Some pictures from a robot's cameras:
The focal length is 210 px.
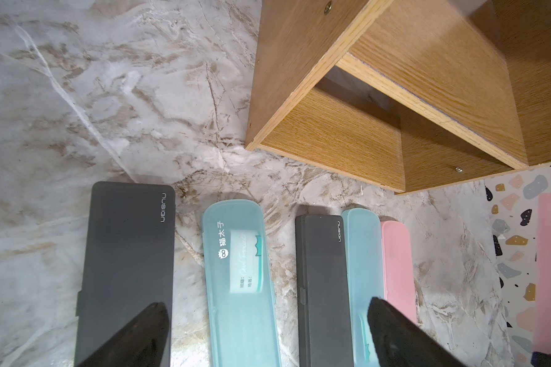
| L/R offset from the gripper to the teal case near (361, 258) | Right by 0.141 metres. |
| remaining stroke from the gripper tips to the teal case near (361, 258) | 0.179 metres. |
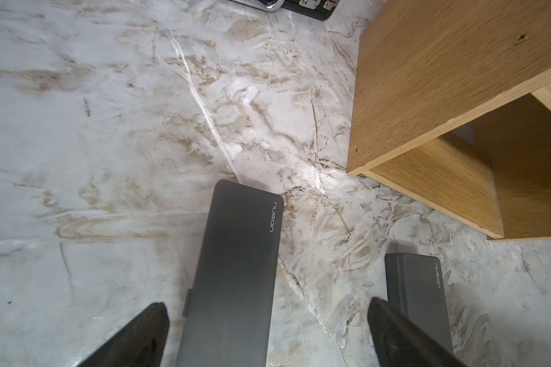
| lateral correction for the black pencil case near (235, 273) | Left. |
